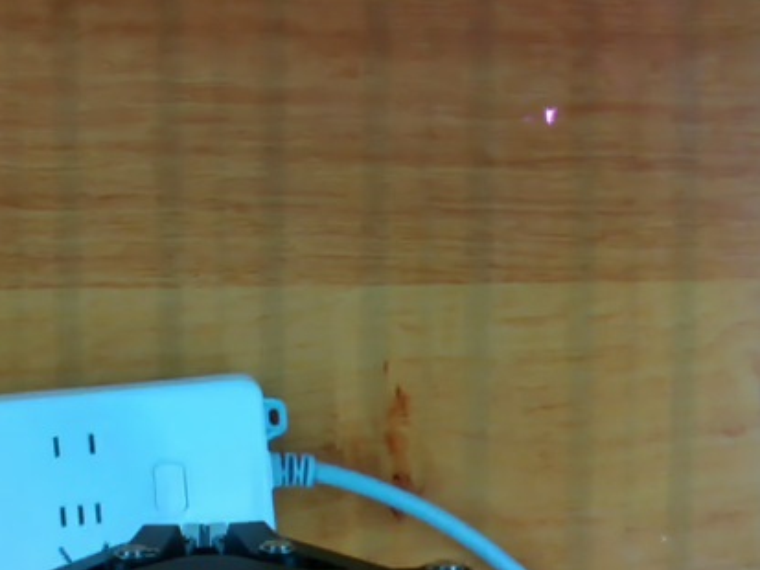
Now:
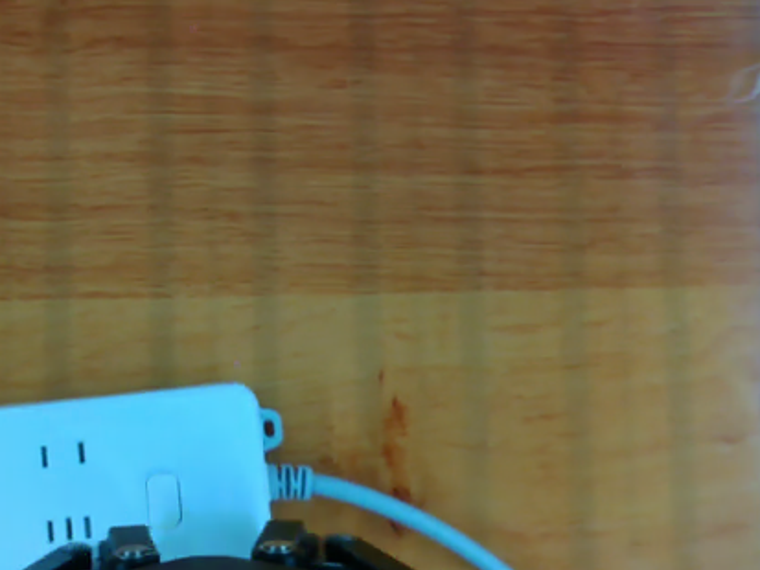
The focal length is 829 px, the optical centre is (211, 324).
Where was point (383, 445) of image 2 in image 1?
[386, 433]
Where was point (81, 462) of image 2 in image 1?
[92, 452]
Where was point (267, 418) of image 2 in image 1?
[272, 407]
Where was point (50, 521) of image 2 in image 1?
[62, 507]
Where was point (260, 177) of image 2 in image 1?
[269, 166]
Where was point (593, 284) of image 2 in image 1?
[602, 276]
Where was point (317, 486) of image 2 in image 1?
[319, 474]
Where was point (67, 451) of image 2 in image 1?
[78, 442]
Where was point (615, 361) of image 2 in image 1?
[620, 353]
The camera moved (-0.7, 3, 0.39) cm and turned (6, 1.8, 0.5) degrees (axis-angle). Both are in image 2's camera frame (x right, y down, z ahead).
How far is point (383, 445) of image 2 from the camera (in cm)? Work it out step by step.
In image 1: (386, 433)
Lens distortion: small
Corrected for the turn = (386, 433) rotated by (-6, -1.8, -0.5) degrees = (363, 520)
Shift in y = 520 − 445 = 75 px
Pixels from centre = 520 − 324 = 196 px
Depth = (focal length × move down − pixels from centre × move ahead) ÷ shift = (829 × 3 − 196 × 0.39) ÷ 75 = (2487 − 76.44) ÷ 75 = 2410.56 ÷ 75 = 32.1 cm
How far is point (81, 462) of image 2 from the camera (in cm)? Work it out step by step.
In image 1: (92, 452)
Lens distortion: small
Corrected for the turn = (92, 452) rotated by (-6, -1.8, -0.5) degrees = (64, 545)
Shift in y = 545 − 462 = 83 px
Pixels from centre = 545 − 324 = 221 px
Depth = (focal length × move down − pixels from centre × move ahead) ÷ shift = (829 × 3 − 221 × 0.39) ÷ 83 = (2487 − 86.19) ÷ 83 = 2400.81 ÷ 83 = 28.9 cm
